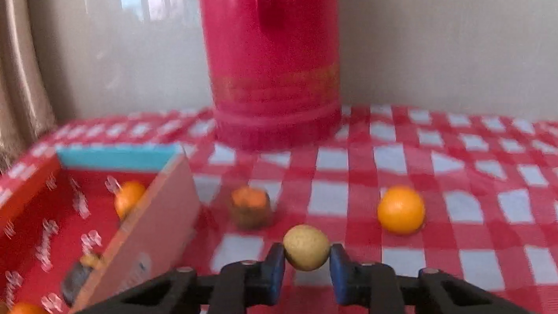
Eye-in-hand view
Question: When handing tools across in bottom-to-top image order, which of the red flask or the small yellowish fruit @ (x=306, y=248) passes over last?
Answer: the red flask

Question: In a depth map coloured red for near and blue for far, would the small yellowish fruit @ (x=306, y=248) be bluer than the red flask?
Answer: no

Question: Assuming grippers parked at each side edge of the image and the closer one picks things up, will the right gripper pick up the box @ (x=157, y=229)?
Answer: no

